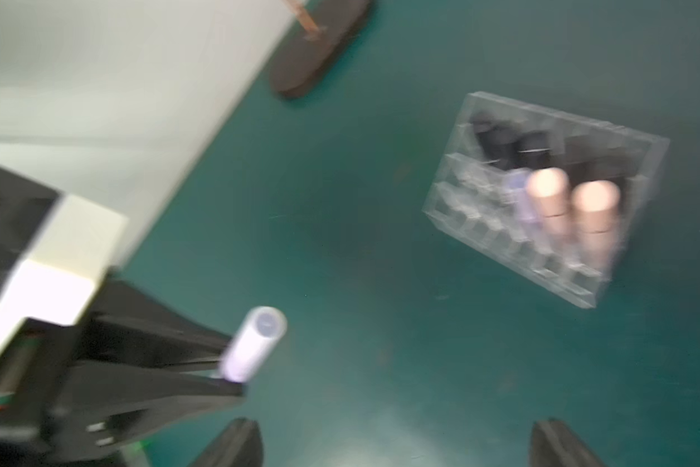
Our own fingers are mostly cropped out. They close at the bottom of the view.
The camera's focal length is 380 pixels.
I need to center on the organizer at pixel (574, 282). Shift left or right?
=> Right
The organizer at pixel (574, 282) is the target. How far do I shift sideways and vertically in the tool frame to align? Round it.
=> Right: 0.15 m and down: 0.08 m
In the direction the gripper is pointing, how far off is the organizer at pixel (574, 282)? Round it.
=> 0.19 m
